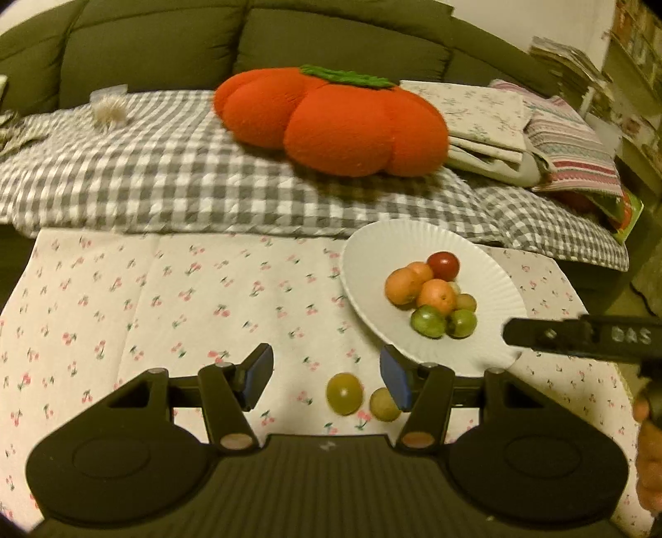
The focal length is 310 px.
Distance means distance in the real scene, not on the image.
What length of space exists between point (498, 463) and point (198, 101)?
74.2 centimetres

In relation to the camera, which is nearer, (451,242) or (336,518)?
(336,518)

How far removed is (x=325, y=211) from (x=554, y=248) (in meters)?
0.440

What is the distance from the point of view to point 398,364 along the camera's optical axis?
0.111 metres

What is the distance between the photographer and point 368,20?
0.613 metres

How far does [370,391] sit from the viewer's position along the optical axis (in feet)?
0.789

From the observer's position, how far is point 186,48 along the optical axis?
0.572 m

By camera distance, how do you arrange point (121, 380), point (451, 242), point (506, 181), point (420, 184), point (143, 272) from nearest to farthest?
point (121, 380) → point (143, 272) → point (451, 242) → point (420, 184) → point (506, 181)

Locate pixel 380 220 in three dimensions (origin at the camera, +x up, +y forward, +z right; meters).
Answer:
(0.071, 0.376, 0.066)

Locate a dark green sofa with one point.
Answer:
[248,45]

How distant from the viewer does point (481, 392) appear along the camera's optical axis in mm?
83

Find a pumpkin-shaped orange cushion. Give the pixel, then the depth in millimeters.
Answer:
(335, 123), 312 millimeters

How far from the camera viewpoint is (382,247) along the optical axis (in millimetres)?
340

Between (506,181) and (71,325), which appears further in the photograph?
(506,181)

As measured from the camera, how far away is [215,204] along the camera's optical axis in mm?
329

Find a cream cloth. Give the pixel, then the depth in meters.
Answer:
(145, 311), 0.252 meters

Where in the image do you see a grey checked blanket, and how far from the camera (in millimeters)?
(165, 165), 322 millimeters

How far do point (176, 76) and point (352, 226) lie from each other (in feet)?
2.173

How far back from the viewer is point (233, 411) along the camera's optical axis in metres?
0.073

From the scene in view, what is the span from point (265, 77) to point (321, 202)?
0.638 feet

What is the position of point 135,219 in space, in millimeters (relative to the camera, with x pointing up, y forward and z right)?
(69, 306, -224)
